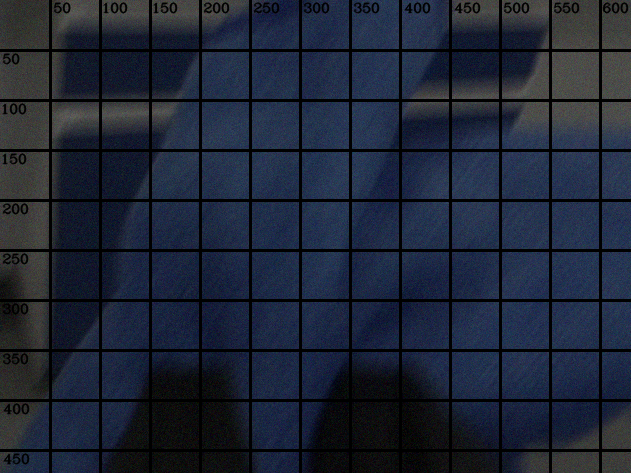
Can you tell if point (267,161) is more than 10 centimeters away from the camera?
Yep
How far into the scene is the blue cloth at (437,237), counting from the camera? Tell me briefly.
13.4 centimeters.
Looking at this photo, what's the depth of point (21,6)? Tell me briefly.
Roughly 137.7 centimeters from the viewpoint.
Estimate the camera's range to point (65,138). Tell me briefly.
The camera is 125.5 centimeters from point (65,138).
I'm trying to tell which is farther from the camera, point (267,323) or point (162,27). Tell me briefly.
point (162,27)
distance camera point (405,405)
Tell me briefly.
Looks like 10.2 centimeters.
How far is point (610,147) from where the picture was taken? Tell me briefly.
The depth is 15.5 centimeters.
